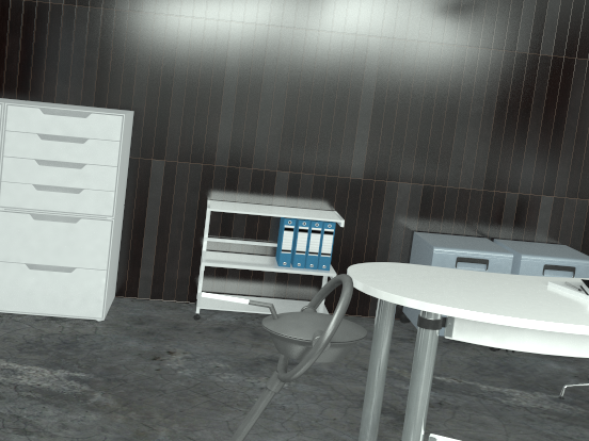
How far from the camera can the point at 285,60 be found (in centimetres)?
573

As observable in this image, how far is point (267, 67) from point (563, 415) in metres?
2.64

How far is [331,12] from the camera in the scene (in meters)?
5.72

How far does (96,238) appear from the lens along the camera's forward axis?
522 cm

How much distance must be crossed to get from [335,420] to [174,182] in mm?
2189

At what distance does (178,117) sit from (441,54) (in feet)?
5.44

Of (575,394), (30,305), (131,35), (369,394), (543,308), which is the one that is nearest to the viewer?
(543,308)

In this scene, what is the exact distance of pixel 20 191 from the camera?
514cm

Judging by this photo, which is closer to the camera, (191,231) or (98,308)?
(98,308)

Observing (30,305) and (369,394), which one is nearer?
(369,394)

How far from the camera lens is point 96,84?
566 cm

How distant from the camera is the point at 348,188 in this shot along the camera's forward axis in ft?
19.3

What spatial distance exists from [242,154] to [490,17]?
174cm

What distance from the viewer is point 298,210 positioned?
5.76 meters

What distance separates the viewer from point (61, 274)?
5241 millimetres

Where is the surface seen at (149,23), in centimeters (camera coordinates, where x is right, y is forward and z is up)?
(-87, 564, 118)

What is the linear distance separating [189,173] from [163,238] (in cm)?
44

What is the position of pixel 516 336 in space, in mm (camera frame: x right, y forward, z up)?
(741, 3179, -385)

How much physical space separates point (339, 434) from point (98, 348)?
145 cm

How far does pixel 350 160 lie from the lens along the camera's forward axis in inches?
231

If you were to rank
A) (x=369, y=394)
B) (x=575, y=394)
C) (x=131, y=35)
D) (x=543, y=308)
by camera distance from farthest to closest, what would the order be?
(x=131, y=35) > (x=575, y=394) > (x=369, y=394) > (x=543, y=308)

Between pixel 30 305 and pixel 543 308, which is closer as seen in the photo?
pixel 543 308

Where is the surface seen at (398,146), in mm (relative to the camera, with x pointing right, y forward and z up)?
(645, 5873, 462)
